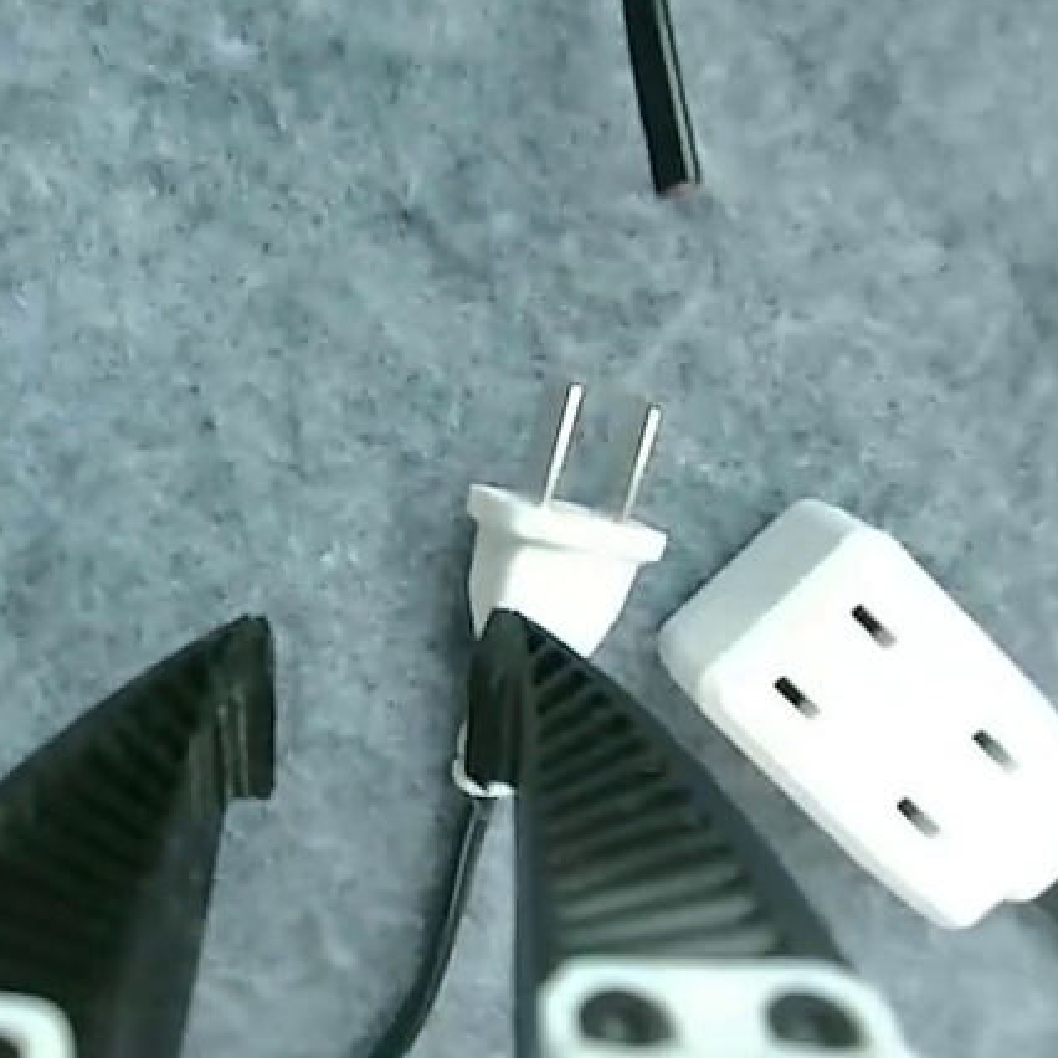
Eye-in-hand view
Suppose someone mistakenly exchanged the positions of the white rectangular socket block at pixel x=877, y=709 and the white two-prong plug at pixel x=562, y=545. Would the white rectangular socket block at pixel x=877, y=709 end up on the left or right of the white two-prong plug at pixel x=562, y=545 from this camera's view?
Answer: left
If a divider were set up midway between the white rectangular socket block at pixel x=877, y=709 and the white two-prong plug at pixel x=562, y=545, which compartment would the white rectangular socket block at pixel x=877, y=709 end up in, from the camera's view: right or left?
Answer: right
